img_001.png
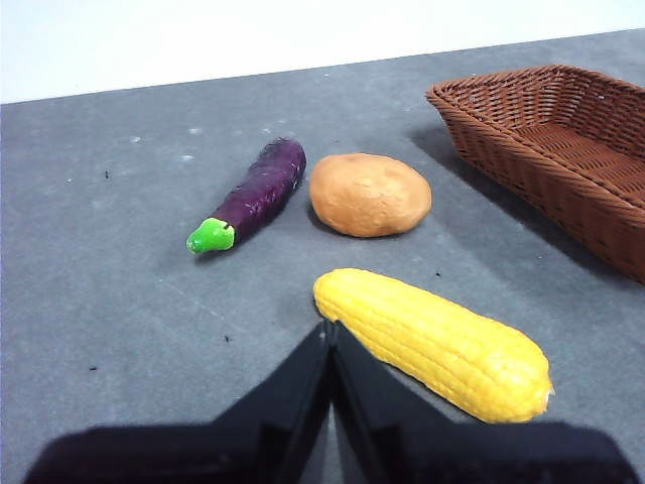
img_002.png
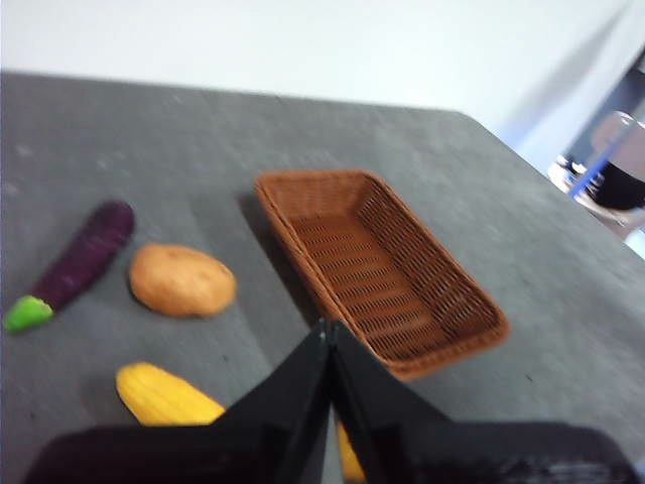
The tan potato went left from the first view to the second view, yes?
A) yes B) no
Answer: A) yes
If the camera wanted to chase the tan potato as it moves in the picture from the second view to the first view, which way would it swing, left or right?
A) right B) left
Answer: A) right
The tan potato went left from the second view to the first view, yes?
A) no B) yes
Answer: A) no
